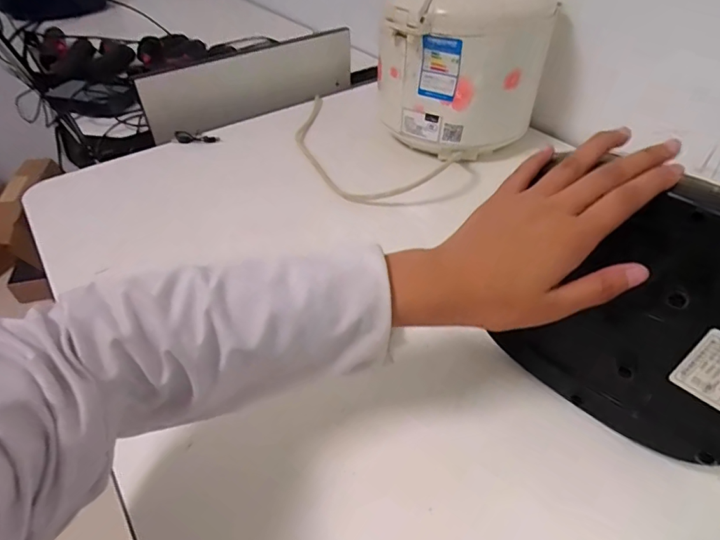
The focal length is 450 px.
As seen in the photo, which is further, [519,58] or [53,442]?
[519,58]

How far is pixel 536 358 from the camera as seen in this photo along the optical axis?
37.7 centimetres

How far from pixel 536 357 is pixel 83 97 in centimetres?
79.1

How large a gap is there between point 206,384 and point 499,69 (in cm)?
51.1

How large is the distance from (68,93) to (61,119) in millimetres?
53

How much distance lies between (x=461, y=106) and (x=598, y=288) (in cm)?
38.6

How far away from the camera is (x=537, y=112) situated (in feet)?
2.162

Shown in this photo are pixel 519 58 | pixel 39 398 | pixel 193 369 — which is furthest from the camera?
pixel 519 58

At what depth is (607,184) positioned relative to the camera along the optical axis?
0.868 feet

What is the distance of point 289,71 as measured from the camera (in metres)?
0.803

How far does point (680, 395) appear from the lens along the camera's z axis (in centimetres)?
30.3

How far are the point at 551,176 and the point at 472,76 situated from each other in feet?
1.068

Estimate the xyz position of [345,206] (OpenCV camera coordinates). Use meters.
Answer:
(-0.018, -0.078, 0.558)

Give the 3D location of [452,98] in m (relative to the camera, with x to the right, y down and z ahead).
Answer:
(0.119, -0.222, 0.587)

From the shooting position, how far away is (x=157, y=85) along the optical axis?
0.680 meters

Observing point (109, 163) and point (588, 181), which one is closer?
point (588, 181)

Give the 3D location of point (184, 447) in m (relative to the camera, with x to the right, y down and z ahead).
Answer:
(-0.135, 0.137, 0.350)

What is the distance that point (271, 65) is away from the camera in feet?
2.541

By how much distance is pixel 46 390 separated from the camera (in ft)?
0.652

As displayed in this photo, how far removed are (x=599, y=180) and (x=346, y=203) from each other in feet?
1.104

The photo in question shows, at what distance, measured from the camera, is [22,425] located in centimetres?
18.9

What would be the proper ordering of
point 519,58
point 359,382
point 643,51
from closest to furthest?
point 359,382 → point 519,58 → point 643,51

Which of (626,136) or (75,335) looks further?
(626,136)
